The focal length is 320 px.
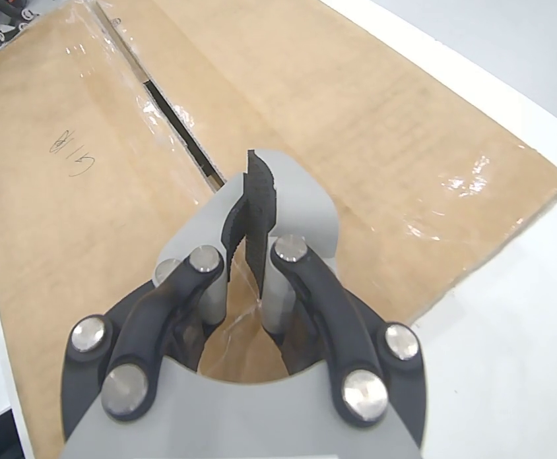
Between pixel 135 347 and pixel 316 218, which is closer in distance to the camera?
pixel 135 347

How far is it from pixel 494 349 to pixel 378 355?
9.84 inches

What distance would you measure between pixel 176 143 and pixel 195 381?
0.405ft

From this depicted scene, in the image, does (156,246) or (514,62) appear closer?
(156,246)

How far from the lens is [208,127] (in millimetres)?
154

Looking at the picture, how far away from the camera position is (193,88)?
0.164 metres

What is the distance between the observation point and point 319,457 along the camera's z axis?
57 millimetres

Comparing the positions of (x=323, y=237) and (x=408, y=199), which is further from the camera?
(x=408, y=199)

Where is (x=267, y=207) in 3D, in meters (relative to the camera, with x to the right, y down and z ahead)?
(-0.005, -0.007, 0.105)

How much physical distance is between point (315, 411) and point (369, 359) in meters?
0.015

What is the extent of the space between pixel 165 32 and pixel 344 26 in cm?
11.2

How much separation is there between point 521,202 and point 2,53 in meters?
0.338

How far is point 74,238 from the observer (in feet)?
0.488

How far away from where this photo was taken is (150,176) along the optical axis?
0.153 meters

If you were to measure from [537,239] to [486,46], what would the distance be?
1174 millimetres

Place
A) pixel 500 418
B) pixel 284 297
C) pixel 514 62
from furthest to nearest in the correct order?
pixel 514 62, pixel 500 418, pixel 284 297

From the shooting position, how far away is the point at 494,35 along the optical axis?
1.097 m

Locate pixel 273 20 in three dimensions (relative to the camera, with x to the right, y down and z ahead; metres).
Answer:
(-0.004, -0.127, 0.177)

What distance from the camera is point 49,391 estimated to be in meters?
0.130

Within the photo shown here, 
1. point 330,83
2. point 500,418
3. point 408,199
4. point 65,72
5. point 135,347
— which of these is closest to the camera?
point 135,347

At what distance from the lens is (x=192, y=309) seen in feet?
0.267

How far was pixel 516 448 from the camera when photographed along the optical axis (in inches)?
9.70

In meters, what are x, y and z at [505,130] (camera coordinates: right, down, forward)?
(0.101, -0.043, 0.141)
